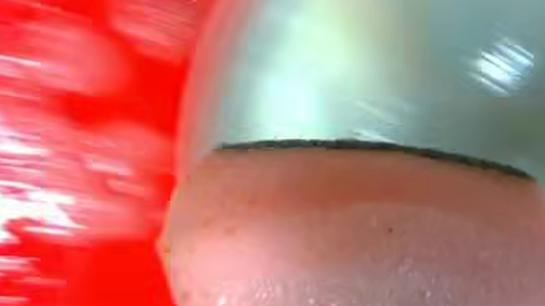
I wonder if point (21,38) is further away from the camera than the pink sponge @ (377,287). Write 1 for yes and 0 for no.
1
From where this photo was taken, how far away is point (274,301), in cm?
It's roughly 6.8 cm from the lens.
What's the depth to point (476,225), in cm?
7.1 cm from the camera.
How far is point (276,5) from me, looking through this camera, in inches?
It's roughly 6.6 in from the lens.
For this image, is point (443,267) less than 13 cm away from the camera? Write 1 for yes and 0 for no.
1
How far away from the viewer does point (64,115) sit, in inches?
Roughly 7.0 in.
